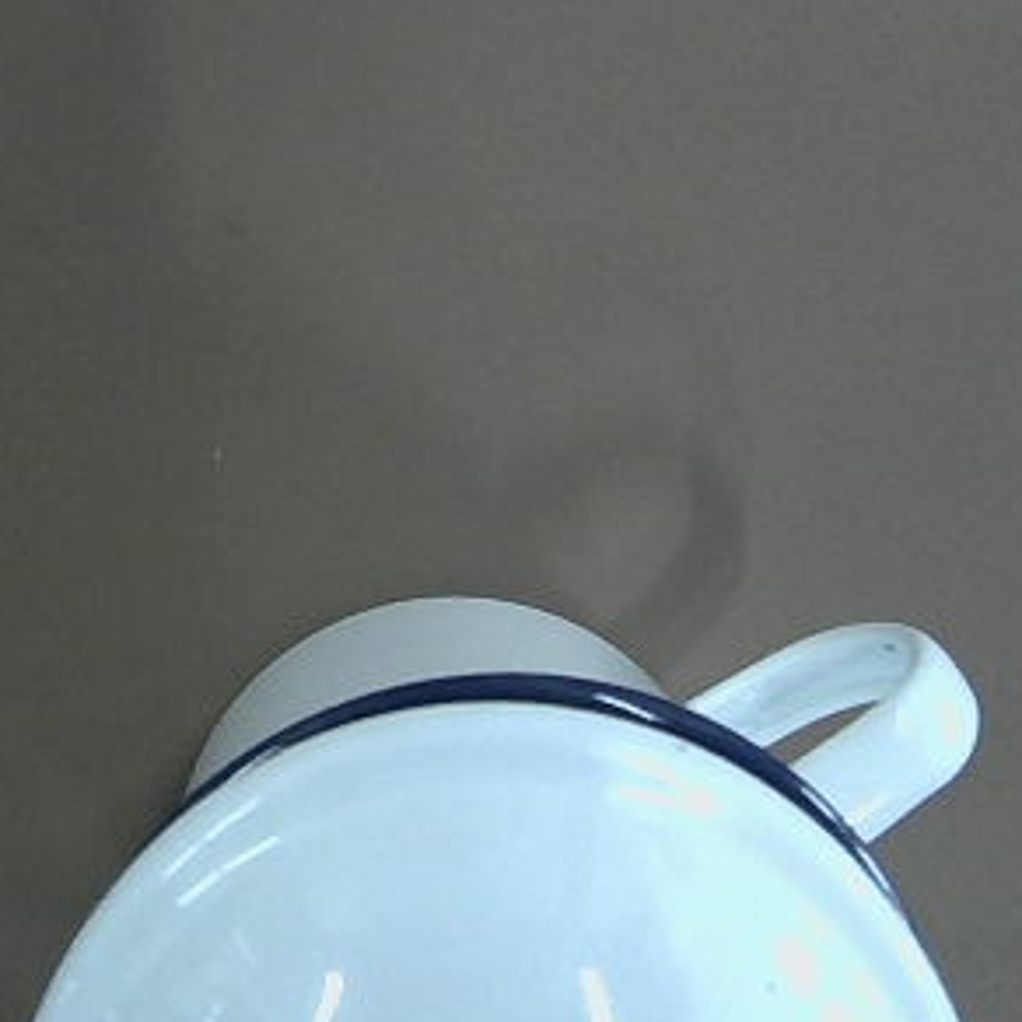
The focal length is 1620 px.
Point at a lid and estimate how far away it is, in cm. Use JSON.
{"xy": [498, 985], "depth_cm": 16.6}
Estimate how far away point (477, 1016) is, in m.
0.165
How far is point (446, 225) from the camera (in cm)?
28.5
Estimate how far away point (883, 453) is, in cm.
28.8
